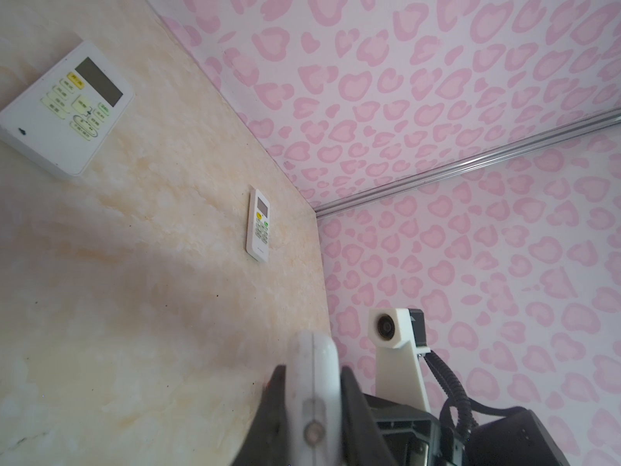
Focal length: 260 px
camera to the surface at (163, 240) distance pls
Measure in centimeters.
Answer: Roughly 29.4 cm.
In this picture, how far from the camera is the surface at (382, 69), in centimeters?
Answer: It's roughly 53.9 cm from the lens.
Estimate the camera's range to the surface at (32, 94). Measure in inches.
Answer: Somewhere near 7.7 in.
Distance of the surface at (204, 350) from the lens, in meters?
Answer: Approximately 0.311 m.
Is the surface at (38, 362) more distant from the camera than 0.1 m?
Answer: Yes
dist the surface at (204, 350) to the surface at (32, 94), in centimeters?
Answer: Around 26.8 cm.
